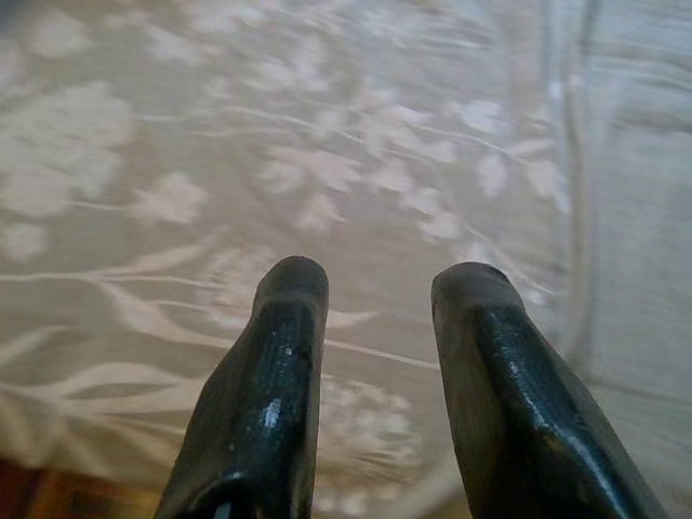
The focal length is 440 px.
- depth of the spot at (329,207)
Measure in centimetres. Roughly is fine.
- around 29 centimetres
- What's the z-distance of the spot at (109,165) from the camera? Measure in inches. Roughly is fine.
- around 12 inches
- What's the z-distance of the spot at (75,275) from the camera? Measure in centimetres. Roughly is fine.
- around 27 centimetres
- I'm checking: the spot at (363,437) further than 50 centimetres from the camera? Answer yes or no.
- no
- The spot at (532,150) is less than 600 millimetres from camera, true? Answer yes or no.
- yes
